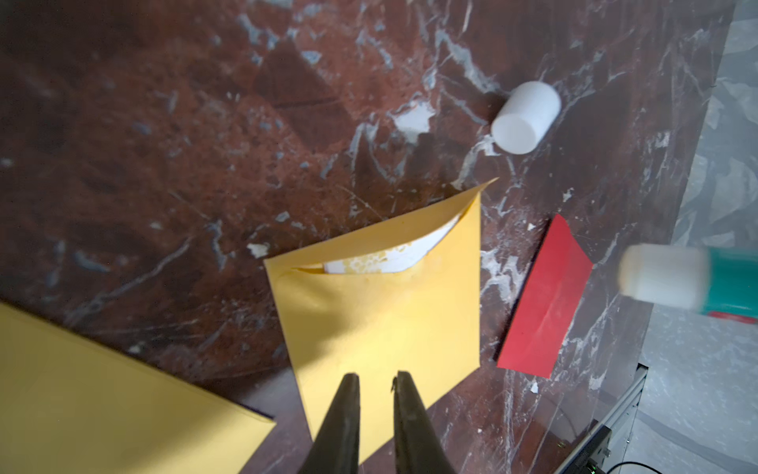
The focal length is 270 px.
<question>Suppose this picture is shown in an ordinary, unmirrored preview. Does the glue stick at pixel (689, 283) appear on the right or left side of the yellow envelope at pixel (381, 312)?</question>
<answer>right</answer>
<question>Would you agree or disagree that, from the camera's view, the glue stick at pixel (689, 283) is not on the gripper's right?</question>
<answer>disagree</answer>
